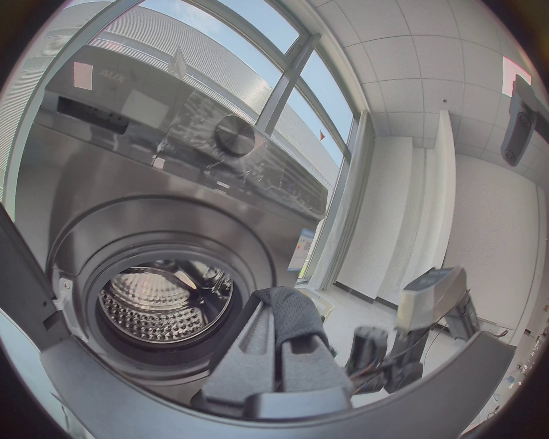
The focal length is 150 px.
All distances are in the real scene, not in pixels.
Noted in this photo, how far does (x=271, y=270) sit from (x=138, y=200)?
275 mm

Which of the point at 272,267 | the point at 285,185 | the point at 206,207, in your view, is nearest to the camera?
the point at 206,207

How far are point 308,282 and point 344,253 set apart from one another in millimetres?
736

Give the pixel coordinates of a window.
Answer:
(308, 97)

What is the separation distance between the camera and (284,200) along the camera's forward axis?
281 mm

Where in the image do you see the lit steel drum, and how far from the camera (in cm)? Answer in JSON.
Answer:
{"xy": [163, 302], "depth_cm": 40.7}

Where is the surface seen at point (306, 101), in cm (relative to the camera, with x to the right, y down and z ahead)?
(32.4, -118.4, 122.6)

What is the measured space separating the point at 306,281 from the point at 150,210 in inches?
85.70

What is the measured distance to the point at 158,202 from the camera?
15.8cm

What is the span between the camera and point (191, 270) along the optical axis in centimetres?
48.5

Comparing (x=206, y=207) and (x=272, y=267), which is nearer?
(x=206, y=207)

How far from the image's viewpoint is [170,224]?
176 millimetres

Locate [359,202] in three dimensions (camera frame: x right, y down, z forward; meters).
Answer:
(1.296, -0.259, 2.061)

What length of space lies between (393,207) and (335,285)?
5.127 feet

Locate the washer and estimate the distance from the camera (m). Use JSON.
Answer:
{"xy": [171, 189], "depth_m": 0.160}

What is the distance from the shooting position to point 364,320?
128.0cm

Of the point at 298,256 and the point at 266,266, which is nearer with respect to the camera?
the point at 266,266

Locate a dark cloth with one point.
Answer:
(291, 311)

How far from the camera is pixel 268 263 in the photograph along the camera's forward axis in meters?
0.308

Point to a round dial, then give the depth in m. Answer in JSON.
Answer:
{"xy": [235, 136], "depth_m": 0.181}

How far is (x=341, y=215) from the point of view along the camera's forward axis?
1.808m

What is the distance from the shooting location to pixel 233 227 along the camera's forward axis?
0.238 m
